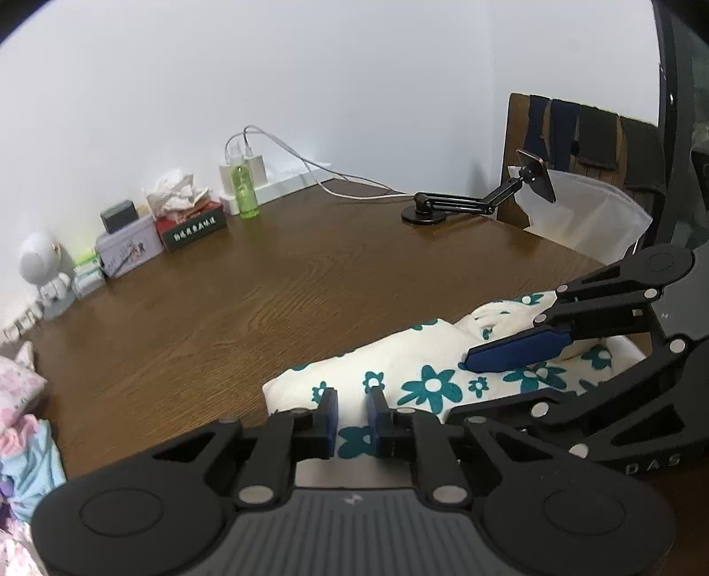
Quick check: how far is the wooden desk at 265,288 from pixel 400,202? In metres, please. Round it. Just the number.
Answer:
0.25
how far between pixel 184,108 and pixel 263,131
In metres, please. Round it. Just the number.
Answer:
0.16
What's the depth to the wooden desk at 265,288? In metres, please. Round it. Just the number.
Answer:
0.32
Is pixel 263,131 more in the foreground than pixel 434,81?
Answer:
yes
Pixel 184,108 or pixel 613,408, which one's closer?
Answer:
pixel 613,408
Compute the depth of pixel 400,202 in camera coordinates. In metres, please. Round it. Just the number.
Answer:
0.46
